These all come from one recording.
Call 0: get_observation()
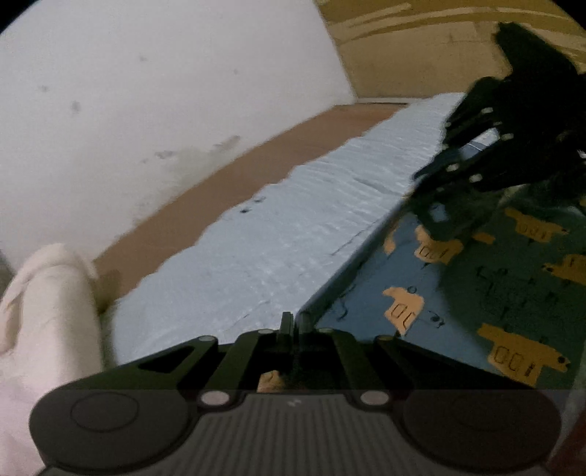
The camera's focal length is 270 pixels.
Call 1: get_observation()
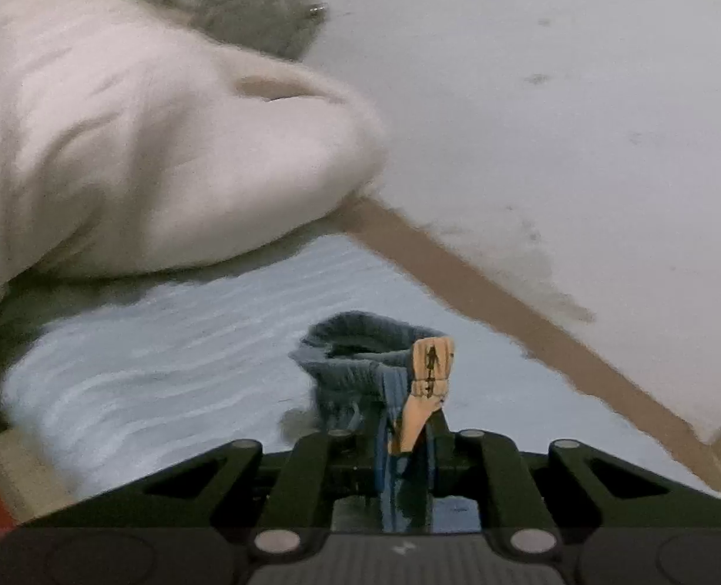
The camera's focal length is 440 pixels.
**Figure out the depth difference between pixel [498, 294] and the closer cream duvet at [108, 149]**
42 inches

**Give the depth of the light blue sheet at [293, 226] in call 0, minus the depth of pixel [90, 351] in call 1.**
10 inches

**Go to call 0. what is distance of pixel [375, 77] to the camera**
47 inches

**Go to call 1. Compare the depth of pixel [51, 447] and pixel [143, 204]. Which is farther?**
Pixel [143, 204]

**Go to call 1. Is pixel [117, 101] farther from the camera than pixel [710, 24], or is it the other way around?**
Pixel [710, 24]

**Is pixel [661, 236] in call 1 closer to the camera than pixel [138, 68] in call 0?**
No

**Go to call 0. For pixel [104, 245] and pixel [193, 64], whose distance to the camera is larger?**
Pixel [104, 245]

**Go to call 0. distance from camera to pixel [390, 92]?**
46 inches

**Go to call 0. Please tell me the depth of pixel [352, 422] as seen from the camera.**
2 inches

